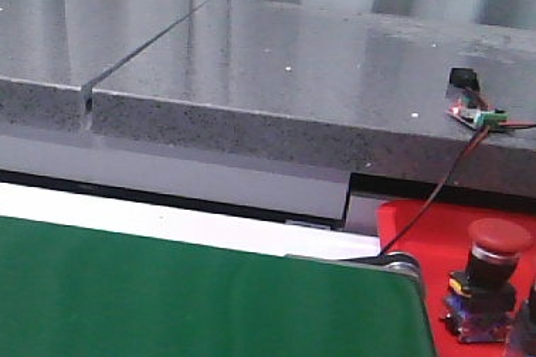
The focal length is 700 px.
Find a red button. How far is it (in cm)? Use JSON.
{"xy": [504, 237], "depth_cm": 42.2}
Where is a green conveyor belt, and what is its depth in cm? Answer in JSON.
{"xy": [75, 318], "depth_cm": 32.6}
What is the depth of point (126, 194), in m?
0.62
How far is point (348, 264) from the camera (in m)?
0.40
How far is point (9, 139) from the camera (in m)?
0.61
